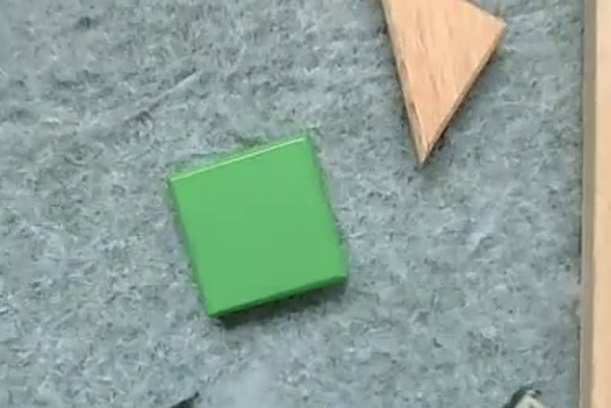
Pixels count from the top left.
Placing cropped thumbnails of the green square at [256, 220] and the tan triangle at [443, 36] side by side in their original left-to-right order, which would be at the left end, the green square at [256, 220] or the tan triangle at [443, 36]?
The green square
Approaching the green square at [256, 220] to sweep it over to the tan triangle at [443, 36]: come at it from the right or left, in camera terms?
Left
